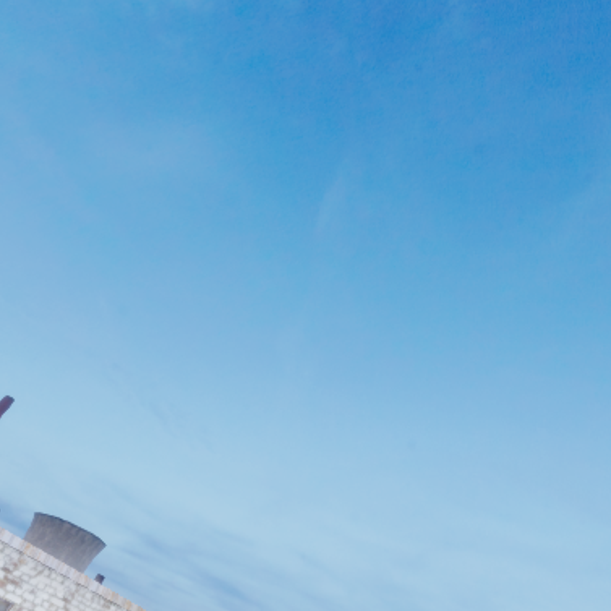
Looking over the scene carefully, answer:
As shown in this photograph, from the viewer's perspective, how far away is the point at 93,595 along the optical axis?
887 inches

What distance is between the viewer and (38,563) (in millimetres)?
20751

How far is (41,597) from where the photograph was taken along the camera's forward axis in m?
20.7

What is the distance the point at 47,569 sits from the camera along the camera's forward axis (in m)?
21.0

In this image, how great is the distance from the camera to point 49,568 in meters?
21.0

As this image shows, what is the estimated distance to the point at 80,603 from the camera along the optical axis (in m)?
22.0

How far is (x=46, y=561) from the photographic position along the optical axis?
20.7 meters
